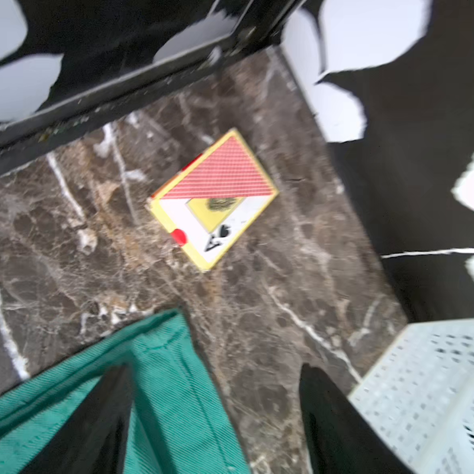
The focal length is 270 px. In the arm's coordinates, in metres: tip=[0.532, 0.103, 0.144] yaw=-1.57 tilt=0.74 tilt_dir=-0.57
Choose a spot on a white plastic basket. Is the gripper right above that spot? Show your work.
White plastic basket: at (464, 396)
Where the gripper would land: (151, 319)
Gap right in the picture ≈ 0.193 m
Gap up in the picture ≈ -0.046 m
Picture right, in the arm's axes = (cos(yaw), sin(yaw)) = (cos(-1.57), sin(-1.57)) = (0.001, -1.000)
Picture up, in the arm's axes = (-sin(yaw), cos(yaw)) = (1.000, 0.001)
Move = gap right × picture right + gap up × picture up = 0.193 × (0.001, -1.000) + (-0.046) × (1.000, 0.001) = (-0.046, -0.193) m
Goal = tip + move = (0.532, 0.103) + (-0.046, -0.193) = (0.486, -0.090) m
Length of the move = √((-0.046)² + (-0.193)²) = 0.198 m
Lined up (within 0.02 m)? 0.198 ≥ 0.02, so no
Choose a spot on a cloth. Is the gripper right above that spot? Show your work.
Cloth: at (181, 438)
Where the gripper would land: (151, 319)
Gap right in the picture ≈ 0.026 m
Gap up in the picture ≈ -0.084 m
Picture right, in the arm's axes = (cos(yaw), sin(yaw)) = (cos(-1.57), sin(-1.57)) = (0.001, -1.000)
Picture up, in the arm's axes = (-sin(yaw), cos(yaw)) = (1.000, 0.001)
Move = gap right × picture right + gap up × picture up = 0.026 × (0.001, -1.000) + (-0.084) × (1.000, 0.001) = (-0.084, -0.026) m
Goal = tip + move = (0.532, 0.103) + (-0.084, -0.026) = (0.448, 0.077) m
Length of the move = √((-0.084)² + (-0.026)²) = 0.088 m
Lined up (within 0.02 m)? 0.088 ≥ 0.02, so no
